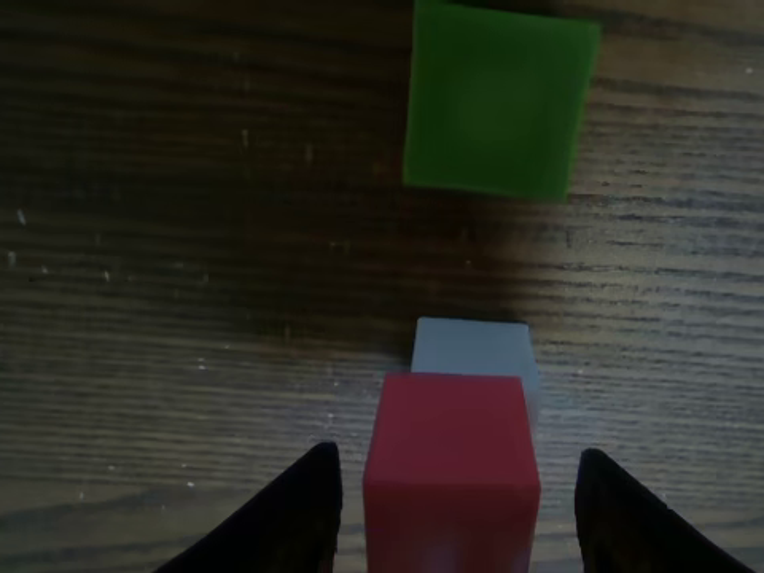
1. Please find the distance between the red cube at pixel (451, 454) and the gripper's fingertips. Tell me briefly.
About 22 millimetres from the red cube at pixel (451, 454).
